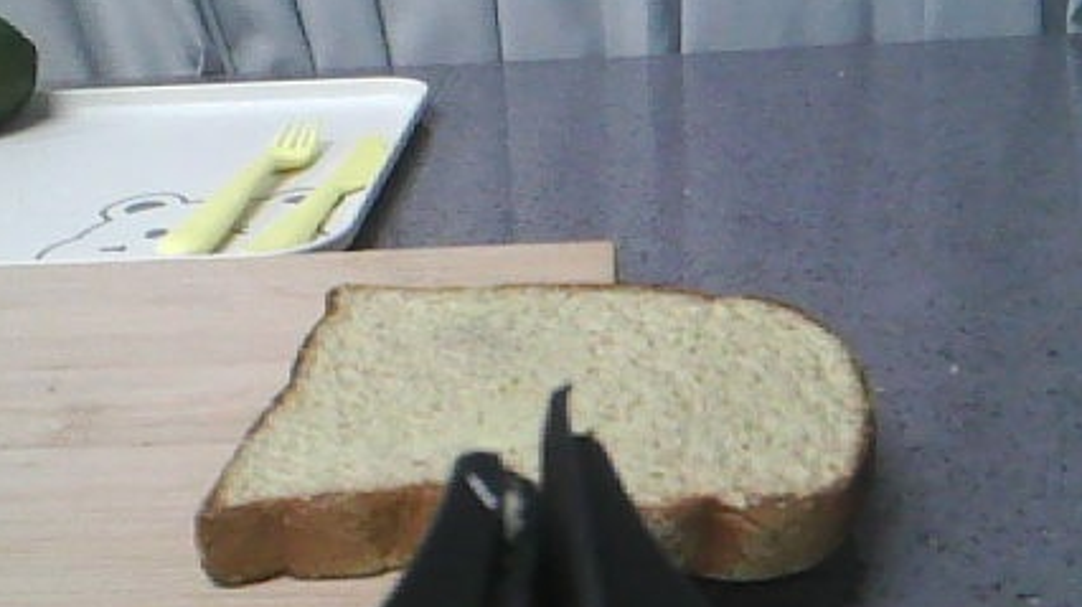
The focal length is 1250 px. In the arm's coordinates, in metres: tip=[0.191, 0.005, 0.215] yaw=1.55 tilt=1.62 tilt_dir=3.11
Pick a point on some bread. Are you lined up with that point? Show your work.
Bread: pixel (730, 407)
Spot straight below the gripper: below the image
Offset right in the image: about 0.041 m
Offset up in the image: about 0.158 m
Image right, in the arm's axes = (cos(yaw), sin(yaw)) = (cos(1.55), sin(1.55)) = (0.021, 1.000)
Image up, in the arm's axes = (-sin(yaw), cos(yaw)) = (-1.000, 0.021)
Move = offset right * image right + offset up * image up = 0.041 * (0.021, 1.000) + 0.158 * (-1.000, 0.021) = (-0.157, 0.044) m
Goal = tip + move = (0.191, 0.005) + (-0.157, 0.044) = (0.034, 0.049) m
Distance to move = sqrt((-0.157)^2 + 0.044^2) = 0.163 m
Lined up (within 0.02 m)? 0.163 >= 0.02, so no
